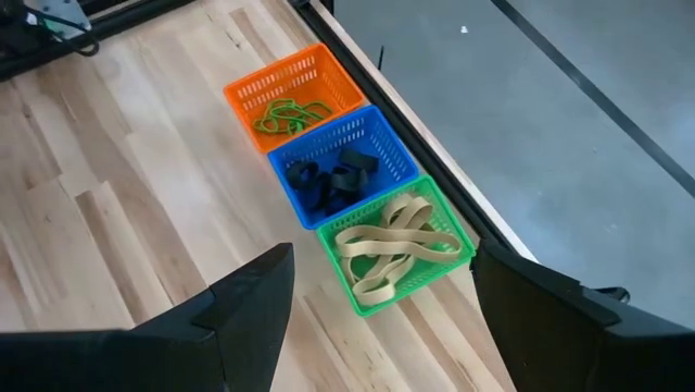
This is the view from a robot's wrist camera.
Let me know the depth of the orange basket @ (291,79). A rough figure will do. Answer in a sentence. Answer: From the look of it, the orange basket @ (291,79) is 50 centimeters from the camera.
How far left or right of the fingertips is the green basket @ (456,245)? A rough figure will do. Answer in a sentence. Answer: The side offset from the fingertips to the green basket @ (456,245) works out to 11 centimeters right.
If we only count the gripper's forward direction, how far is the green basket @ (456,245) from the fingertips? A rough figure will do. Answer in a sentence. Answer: The approach depth from the fingertips to the green basket @ (456,245) is about 28 centimeters.
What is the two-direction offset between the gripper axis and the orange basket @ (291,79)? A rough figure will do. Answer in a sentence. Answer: The alignment correction needed for the orange basket @ (291,79) in the gripper's frame is 10 centimeters left and 4 centimeters up.
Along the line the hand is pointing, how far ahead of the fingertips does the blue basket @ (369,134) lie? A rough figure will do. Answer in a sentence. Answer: In the pointing direction, the distance still to close between the jaws and the blue basket @ (369,134) is 40 centimeters.
